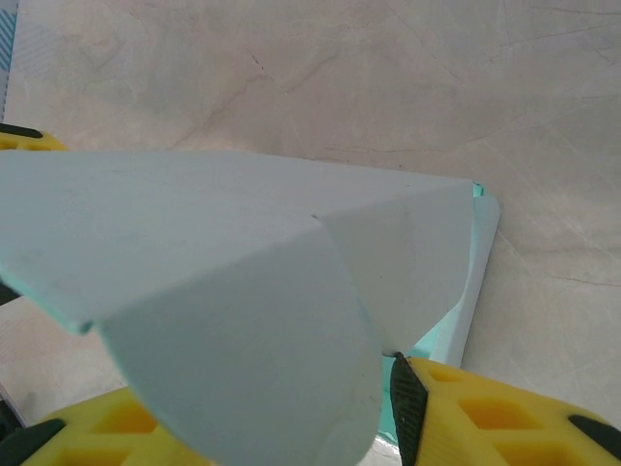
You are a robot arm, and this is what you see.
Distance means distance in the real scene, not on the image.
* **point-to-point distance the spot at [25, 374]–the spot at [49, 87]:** 36.7 cm
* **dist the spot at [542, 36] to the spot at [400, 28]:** 7.1 cm
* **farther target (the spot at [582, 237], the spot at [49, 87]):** the spot at [49, 87]
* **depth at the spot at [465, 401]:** 6.8 cm
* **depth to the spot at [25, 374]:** 48.6 cm
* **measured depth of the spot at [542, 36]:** 16.7 cm
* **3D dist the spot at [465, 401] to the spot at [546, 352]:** 12.1 cm
